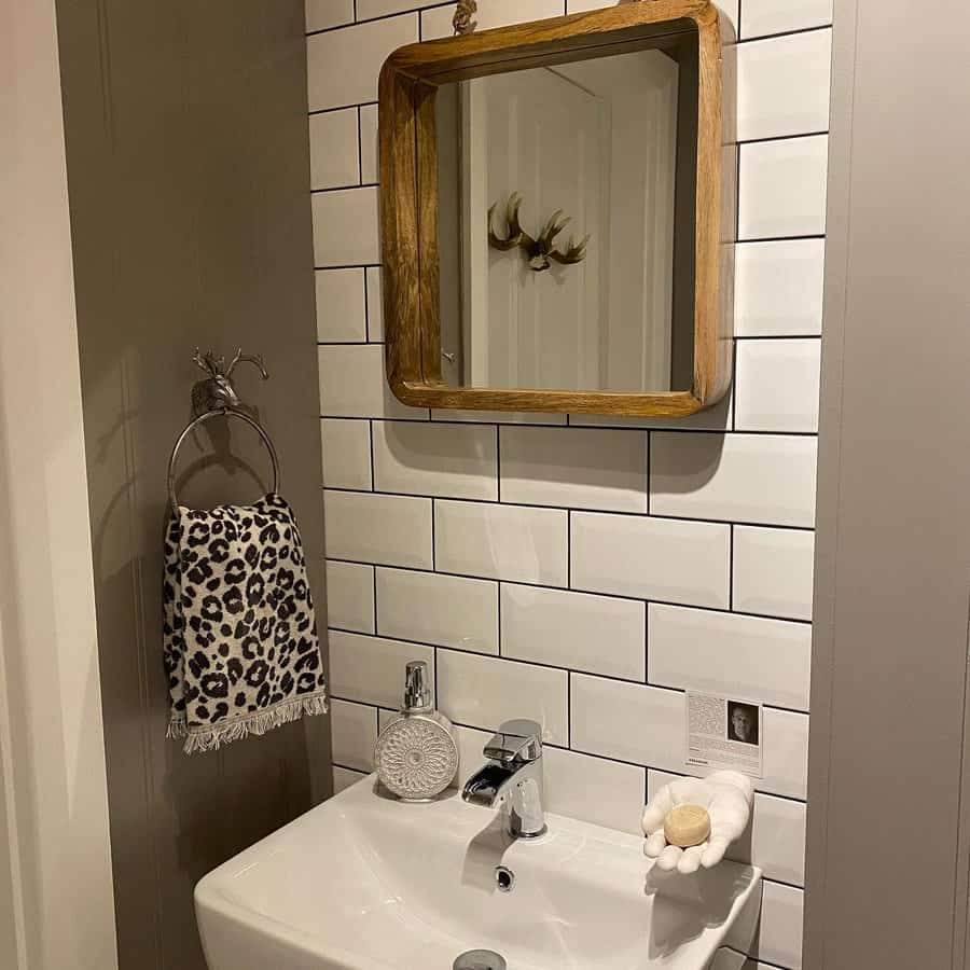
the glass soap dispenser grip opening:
0.10 metres
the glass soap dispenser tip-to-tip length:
0.18 metres
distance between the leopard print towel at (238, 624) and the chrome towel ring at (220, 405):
0.28 metres
